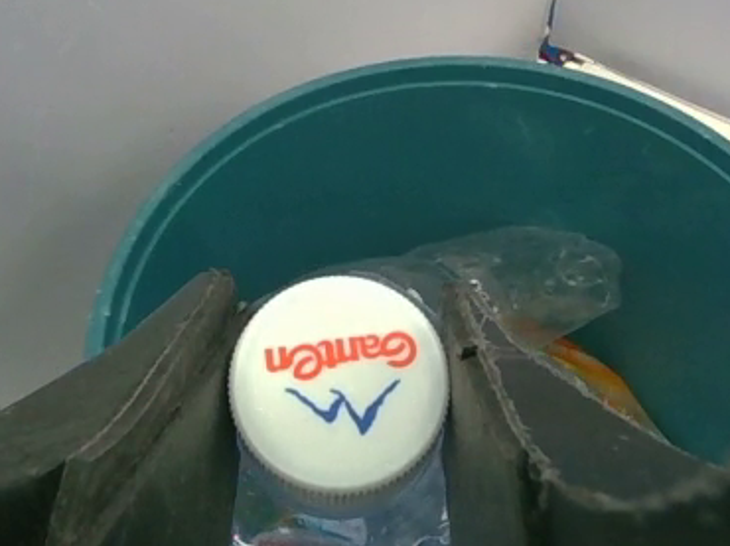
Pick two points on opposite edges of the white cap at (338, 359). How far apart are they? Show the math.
True size ≈ 3.1 cm
Edges: (338, 276), (338, 499)
Size in the image = 499 - 276 = 223 px
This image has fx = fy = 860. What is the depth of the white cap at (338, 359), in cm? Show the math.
Depth = focal length · true size / size in the image = 860 · 3.1 / 223 = 12.0 cm
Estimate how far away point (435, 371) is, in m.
0.12
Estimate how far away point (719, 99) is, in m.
0.71
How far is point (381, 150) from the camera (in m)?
0.36
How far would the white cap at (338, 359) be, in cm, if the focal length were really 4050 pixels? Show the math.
Depth = focal length · true size / size in the image = 4050 · 3.1 / 223 = 56.3 cm
